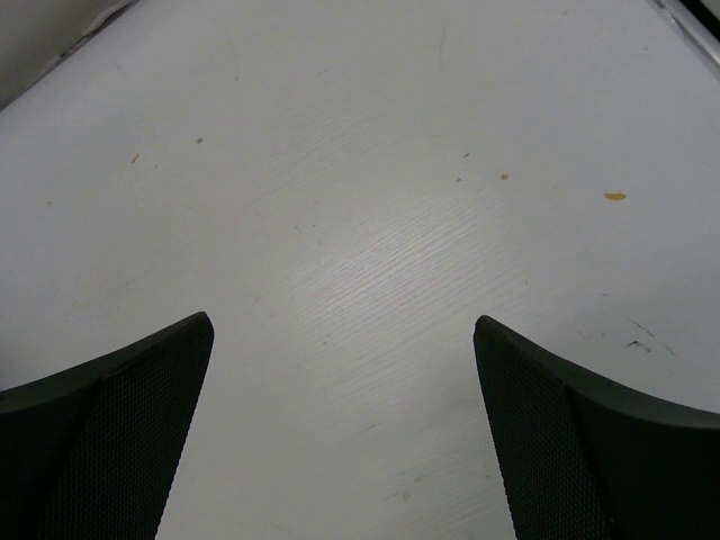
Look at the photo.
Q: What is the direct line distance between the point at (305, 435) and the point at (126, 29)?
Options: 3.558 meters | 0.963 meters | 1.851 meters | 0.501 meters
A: 0.501 meters
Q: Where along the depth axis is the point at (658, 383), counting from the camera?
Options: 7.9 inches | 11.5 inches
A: 11.5 inches
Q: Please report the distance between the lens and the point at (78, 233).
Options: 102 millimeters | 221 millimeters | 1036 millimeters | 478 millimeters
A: 478 millimeters
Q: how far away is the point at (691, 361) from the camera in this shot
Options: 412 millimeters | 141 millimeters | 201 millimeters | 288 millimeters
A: 288 millimeters
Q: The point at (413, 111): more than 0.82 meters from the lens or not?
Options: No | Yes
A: No
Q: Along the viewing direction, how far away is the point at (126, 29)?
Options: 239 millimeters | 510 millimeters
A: 510 millimeters
